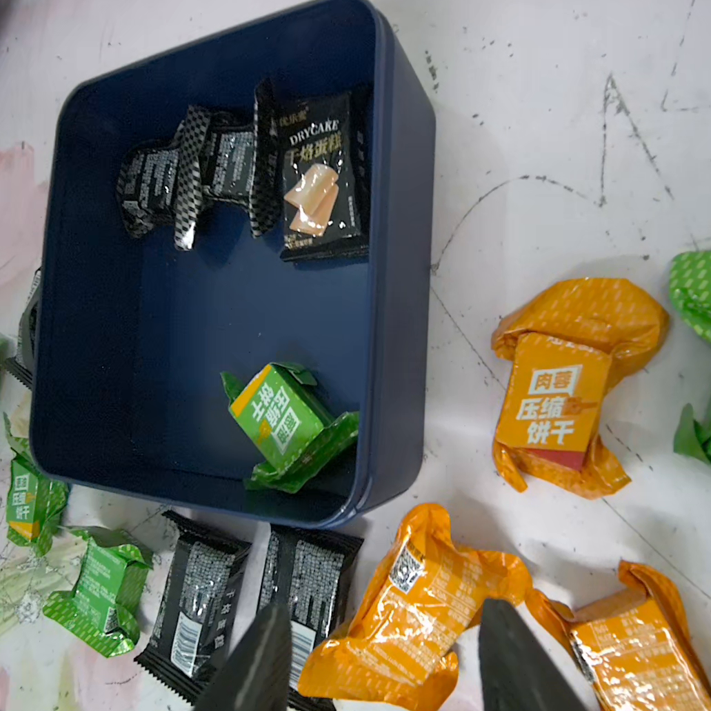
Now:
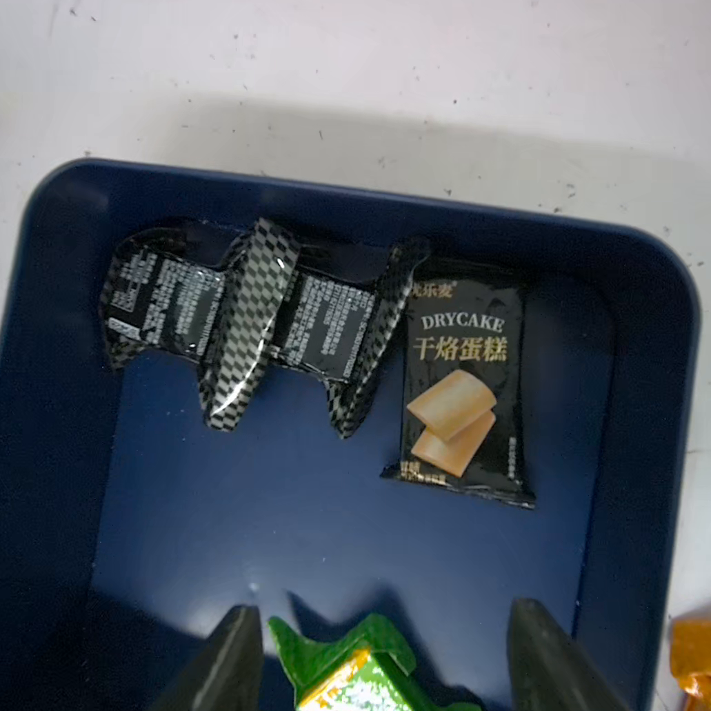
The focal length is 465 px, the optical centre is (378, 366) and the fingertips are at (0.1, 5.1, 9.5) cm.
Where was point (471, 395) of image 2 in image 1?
[321, 177]
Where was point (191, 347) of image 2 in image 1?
[164, 203]
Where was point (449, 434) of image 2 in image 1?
[312, 208]
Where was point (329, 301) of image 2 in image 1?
[234, 145]
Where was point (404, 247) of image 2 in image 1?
[263, 89]
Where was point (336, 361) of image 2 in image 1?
[241, 182]
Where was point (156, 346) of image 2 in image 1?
[147, 210]
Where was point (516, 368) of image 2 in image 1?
[349, 149]
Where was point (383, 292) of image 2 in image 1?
[260, 126]
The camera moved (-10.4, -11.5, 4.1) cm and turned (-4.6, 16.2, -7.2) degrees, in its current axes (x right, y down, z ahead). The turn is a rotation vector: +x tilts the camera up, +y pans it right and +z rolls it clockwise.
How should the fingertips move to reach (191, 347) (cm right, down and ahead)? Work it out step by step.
Match in image 1: (164, 203)
Lens distortion: small
Without the rotation = (164, 203) rotated by (4.6, -16.2, 7.2) degrees = (-5, 80)
Parallax in y = 80 - 347 = -267 px
Pixels from centre = 80 - 366 = -286 px
Depth = (focal length * move down - pixels from centre * move ahead) / parallax = (465 * (-11.5) - (-286) * 4.1) / (-267) = (-5347.5 - (-1172.6)) / (-267) = -4174.9 / (-267) = 15.6 cm
Right of the camera = (x - centre x) * depth / focal length = (191 - 378) * 15.6 / 465 = -6.3 cm
Down from the camera = (y - centre y) * depth / focal length = (347 - 366) * 15.6 / 465 = -0.6 cm
From the fingertips = (right, down, depth) - fingertips = (-6.3, -0.6, 15.6) - (0.1, 5.1, 9.5) = (-6.4, -5.7, 6.1) cm
Is that point where the fingertips would close? no
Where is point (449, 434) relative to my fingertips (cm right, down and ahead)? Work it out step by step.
Match in image 1: (312, 208)
Lens distortion: small
Without the rotation = (312, 208) rotated by (4.6, -16.2, 7.2) degrees = (190, 133)
Parallax in y = 133 - 434 = -301 px
Pixels from centre = 133 - 366 = -233 px
Depth = (focal length * move down - pixels from centre * move ahead) / parallax = (465 * (-11.5) - (-233) * 4.1) / (-301) = (-5347.5 - (-955.3)) / (-301) = -4392.2 / (-301) = 14.6 cm
Right of the camera = (x - centre x) * depth / focal length = (449 - 378) * 14.6 / 465 = 2.2 cm
Down from the camera = (y - centre y) * depth / focal length = (434 - 366) * 14.6 / 465 = 2.1 cm
From the fingertips = (right, down, depth) - fingertips = (2.2, 2.1, 14.6) - (0.1, 5.1, 9.5) = (2.1, -3.0, 5.1) cm
Is that point where the fingertips would close? no
